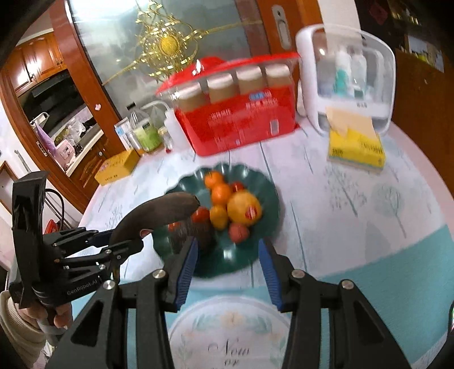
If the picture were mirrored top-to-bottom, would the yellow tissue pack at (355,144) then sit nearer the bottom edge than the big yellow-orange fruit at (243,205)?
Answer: yes
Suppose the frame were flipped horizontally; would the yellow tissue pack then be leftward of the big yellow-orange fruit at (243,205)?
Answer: yes
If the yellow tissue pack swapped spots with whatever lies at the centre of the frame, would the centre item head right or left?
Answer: right
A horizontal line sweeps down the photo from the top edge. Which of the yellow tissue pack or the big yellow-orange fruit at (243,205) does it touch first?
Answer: the yellow tissue pack
